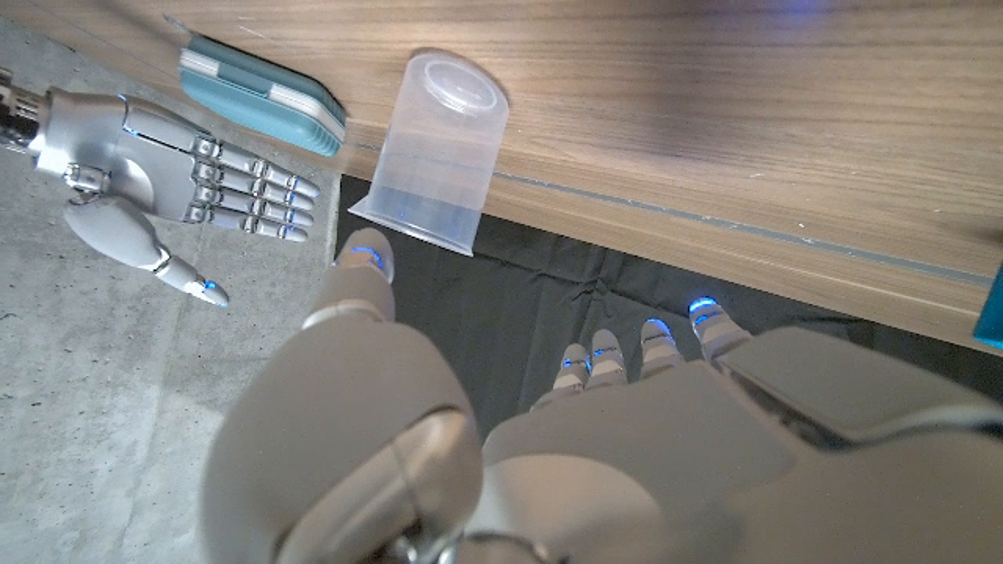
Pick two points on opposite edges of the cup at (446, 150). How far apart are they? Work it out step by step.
True size ≈ 6.4 cm
Opposite edges: (388, 128), (492, 168)
Apparent size = sqrt((492 - 388)^2 + (168 - 128)^2) = 111 px
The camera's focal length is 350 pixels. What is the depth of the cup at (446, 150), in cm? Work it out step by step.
Depth = focal length * true size / apparent size = 350 * 6.4 / 111 = 20.2 cm
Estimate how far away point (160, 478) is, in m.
0.78
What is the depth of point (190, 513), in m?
0.86
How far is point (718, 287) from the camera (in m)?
0.59
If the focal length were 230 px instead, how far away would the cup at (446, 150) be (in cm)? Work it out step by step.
Depth = focal length * true size / apparent size = 230 * 6.4 / 111 = 13.3 cm
